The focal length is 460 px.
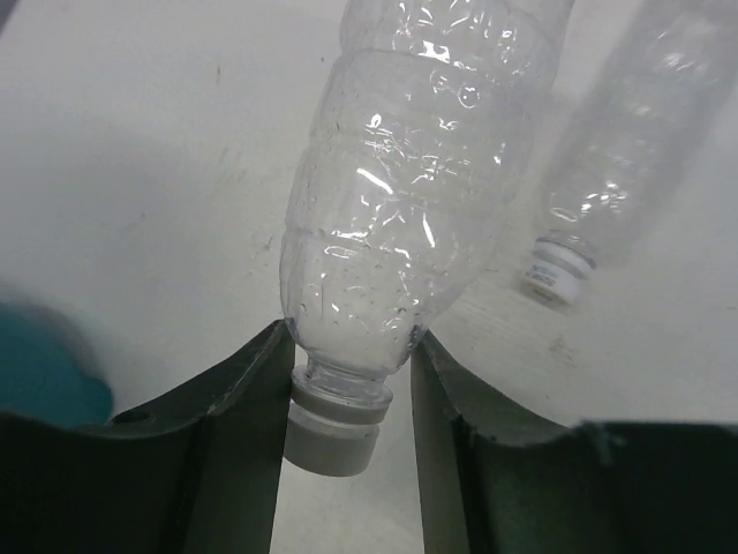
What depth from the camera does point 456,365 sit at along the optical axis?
104 millimetres

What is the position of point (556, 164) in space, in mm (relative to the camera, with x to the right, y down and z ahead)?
(116, -72, 276)

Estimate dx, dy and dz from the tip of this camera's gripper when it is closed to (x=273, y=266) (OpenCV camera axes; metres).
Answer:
(-0.056, -0.028, 0.148)

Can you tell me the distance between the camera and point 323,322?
0.14 meters

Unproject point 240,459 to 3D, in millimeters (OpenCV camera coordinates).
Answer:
(-25, 36, 91)

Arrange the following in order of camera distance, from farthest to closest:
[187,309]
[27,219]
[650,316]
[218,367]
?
[27,219] > [187,309] > [650,316] > [218,367]

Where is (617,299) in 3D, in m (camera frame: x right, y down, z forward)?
(0.145, 0.010, 0.261)

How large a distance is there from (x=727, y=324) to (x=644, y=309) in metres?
0.04

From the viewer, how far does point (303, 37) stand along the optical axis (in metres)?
0.32

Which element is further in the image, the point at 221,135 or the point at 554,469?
the point at 221,135

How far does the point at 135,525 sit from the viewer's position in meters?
0.06

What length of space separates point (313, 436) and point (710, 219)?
262 millimetres

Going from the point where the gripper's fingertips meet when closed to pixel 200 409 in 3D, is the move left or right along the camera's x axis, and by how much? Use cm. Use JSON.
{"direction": "left", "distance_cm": 2.5}

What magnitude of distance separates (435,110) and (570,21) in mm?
205

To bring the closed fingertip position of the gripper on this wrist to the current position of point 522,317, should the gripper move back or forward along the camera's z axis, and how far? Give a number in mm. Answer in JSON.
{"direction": "forward", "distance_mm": 118}

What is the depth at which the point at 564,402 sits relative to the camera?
258mm

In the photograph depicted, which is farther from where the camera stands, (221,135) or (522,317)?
(221,135)

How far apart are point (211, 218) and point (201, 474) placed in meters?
0.26

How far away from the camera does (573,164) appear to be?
27.5cm

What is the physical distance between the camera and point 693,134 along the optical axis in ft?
0.87

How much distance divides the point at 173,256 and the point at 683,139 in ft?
1.08

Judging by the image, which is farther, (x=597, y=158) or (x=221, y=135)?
(x=221, y=135)

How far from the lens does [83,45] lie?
1.138 feet

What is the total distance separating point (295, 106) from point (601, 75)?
19.7 cm

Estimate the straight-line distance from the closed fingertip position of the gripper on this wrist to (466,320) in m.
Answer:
0.14

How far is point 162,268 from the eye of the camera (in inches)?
12.20

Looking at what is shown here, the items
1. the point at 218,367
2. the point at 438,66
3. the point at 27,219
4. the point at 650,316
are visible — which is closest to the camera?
the point at 218,367
